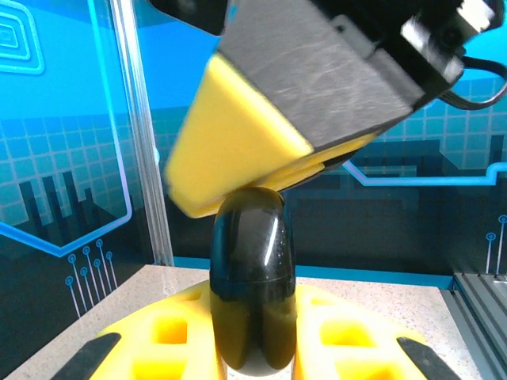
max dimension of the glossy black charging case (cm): 3.7
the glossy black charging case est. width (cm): 2.0
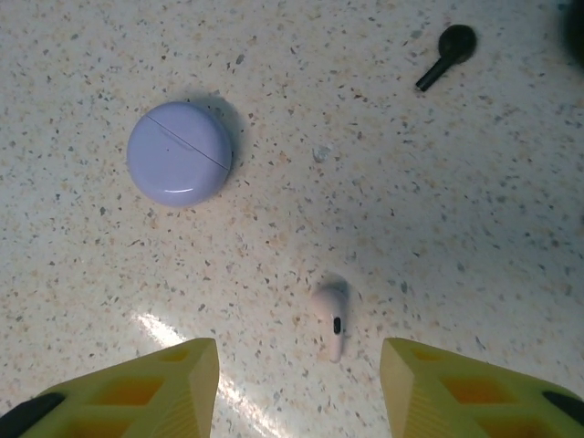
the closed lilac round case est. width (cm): 4.9
